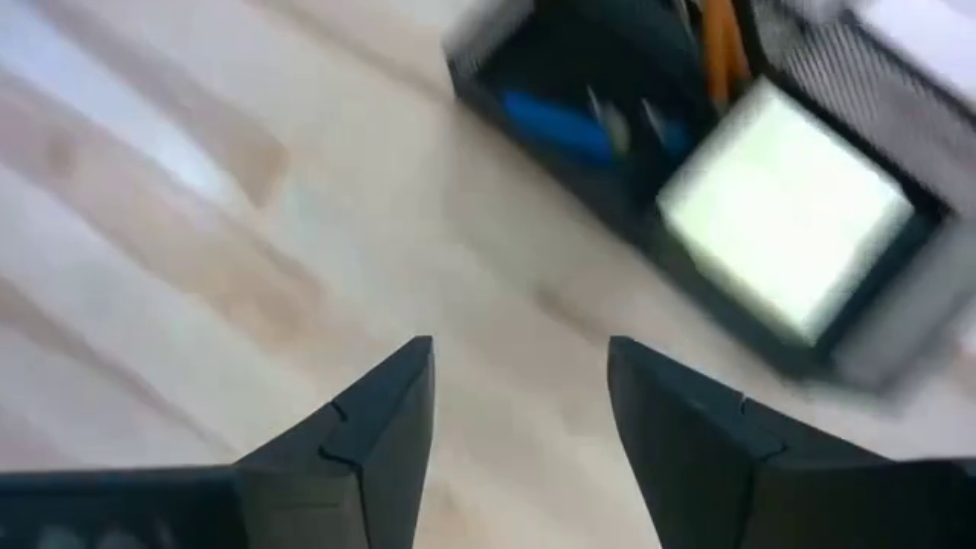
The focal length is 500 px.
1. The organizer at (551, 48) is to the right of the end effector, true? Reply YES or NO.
YES.
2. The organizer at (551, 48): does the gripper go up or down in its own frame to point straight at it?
Up.
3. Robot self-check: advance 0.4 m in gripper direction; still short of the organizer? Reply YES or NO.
NO.
